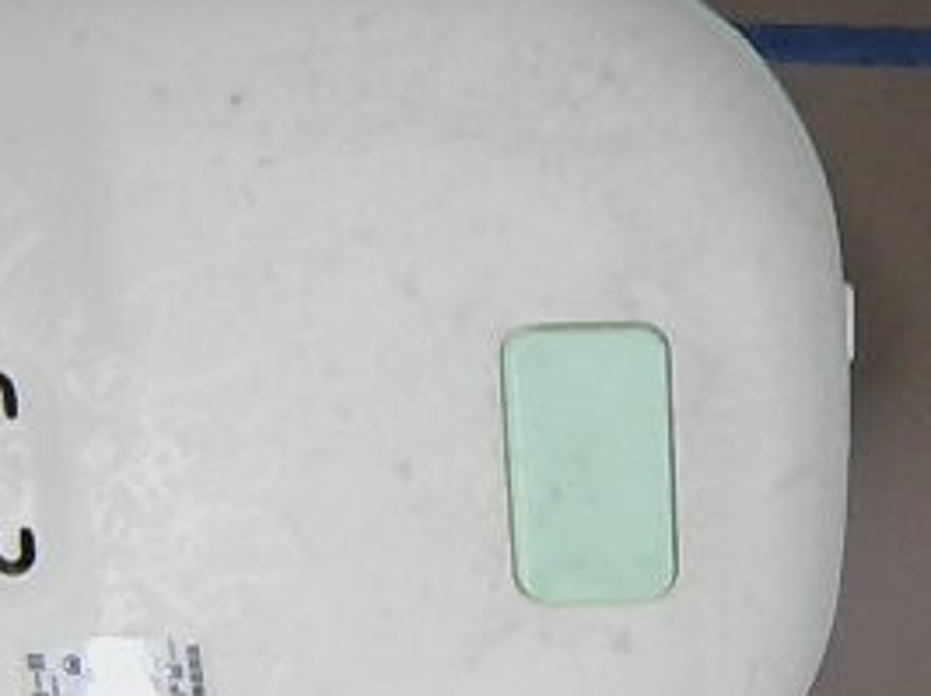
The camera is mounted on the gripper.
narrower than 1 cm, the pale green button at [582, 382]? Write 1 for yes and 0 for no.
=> 0
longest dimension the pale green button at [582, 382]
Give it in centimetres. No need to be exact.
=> It measures roughly 4 cm.
